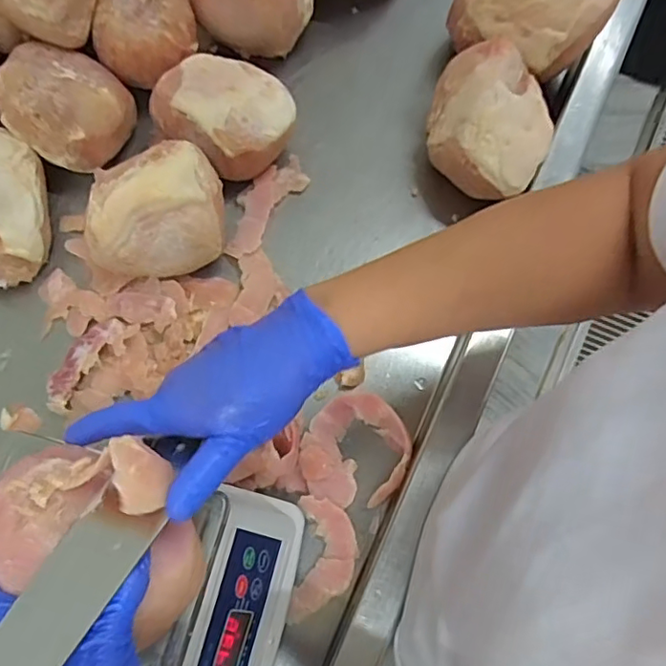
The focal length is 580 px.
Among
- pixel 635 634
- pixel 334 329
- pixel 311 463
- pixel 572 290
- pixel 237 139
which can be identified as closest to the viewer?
pixel 635 634

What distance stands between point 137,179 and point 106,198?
0.105ft

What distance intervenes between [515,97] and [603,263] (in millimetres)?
293

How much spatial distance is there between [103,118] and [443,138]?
336 millimetres

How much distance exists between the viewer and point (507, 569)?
0.906ft

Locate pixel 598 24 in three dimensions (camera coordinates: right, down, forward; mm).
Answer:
(235, -270, 596)

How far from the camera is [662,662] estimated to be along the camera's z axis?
190mm

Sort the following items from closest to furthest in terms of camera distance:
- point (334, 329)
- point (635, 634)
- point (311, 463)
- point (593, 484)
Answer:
point (635, 634), point (593, 484), point (334, 329), point (311, 463)

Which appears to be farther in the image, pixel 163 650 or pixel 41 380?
pixel 41 380

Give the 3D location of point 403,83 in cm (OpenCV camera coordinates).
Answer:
(7.1, -26.4, 68.9)

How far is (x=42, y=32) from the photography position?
608mm

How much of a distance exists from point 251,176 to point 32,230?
23.1 centimetres

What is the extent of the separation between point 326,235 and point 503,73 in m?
0.215

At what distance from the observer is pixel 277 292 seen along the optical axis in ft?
1.972

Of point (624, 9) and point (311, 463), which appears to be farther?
point (624, 9)

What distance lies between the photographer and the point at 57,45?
2.043 ft

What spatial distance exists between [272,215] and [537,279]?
348 millimetres

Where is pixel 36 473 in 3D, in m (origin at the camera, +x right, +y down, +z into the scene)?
(-0.169, 0.081, 0.303)

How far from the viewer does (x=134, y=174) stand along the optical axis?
0.527m

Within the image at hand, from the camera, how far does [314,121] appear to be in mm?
665

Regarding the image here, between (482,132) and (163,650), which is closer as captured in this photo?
(163,650)

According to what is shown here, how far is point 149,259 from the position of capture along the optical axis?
1.821 feet

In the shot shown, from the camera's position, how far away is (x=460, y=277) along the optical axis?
334 millimetres
